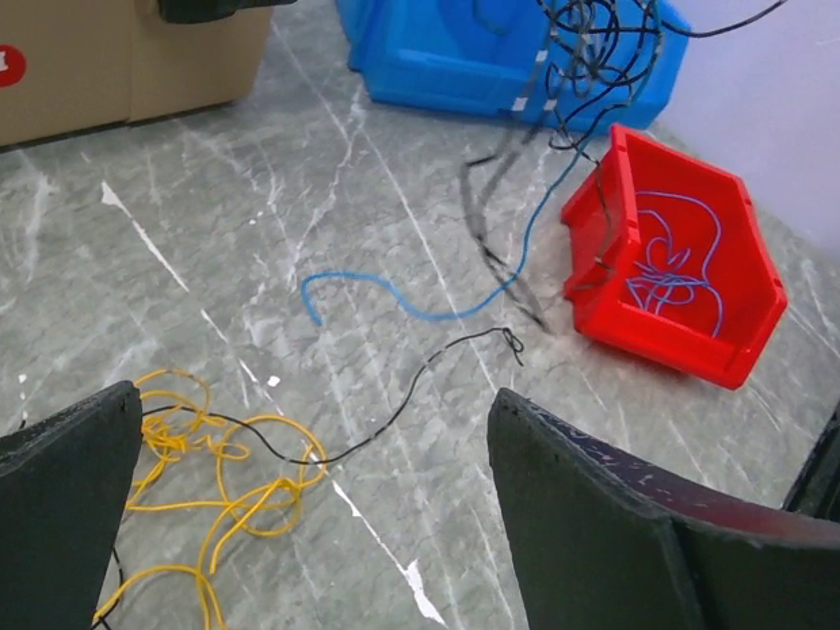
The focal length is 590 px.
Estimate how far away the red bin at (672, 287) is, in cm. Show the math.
Physical size ≈ 17.4 cm
Edges: (562, 212), (784, 310)
Size in the image = √((784 - 562)² + (310 - 212)²) = 243 px
Depth = focal length × physical size / size in the image = 590 × 17.4 / 243 = 42.2 cm
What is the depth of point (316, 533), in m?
0.290
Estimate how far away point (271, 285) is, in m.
0.370
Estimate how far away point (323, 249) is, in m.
0.399
